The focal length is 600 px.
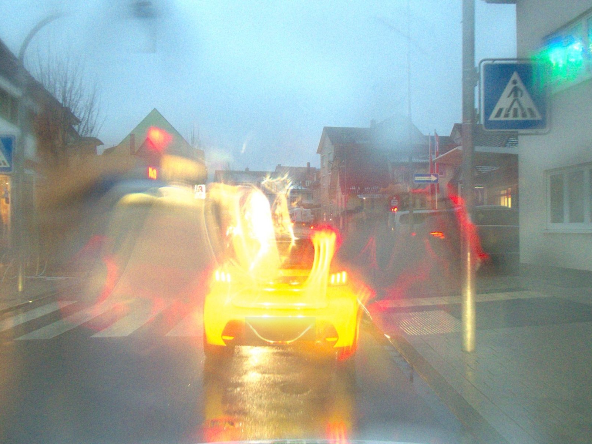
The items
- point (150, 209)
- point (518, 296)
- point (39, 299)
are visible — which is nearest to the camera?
point (518, 296)

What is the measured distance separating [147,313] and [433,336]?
15.8 ft

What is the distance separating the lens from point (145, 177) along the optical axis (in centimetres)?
3737

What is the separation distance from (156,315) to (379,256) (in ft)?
50.1

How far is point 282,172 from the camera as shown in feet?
19.9

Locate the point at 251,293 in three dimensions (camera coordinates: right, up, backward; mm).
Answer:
(-446, -684, -6028)

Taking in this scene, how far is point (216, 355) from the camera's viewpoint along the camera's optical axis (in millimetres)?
6000

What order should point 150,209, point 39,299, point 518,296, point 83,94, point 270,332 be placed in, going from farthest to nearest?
point 150,209 > point 83,94 > point 39,299 > point 518,296 > point 270,332

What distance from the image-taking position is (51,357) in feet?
22.2

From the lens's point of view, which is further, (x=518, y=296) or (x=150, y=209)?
(x=150, y=209)

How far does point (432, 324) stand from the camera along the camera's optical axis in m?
8.63

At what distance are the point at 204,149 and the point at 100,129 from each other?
19.7 m

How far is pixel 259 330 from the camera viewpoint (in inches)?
232

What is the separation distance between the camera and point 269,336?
19.4 feet

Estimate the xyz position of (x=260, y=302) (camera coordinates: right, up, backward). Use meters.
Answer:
(-0.36, -0.77, -6.04)

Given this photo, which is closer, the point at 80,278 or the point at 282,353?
the point at 282,353

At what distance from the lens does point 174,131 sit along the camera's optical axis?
69.5 meters

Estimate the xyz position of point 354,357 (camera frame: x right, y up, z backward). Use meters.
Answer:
(0.59, -1.31, -6.09)

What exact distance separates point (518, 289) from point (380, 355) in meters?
5.85

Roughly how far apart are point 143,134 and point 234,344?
65934mm

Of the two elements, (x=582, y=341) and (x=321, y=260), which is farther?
(x=582, y=341)

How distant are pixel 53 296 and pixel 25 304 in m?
1.29

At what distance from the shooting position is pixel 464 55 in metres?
6.78
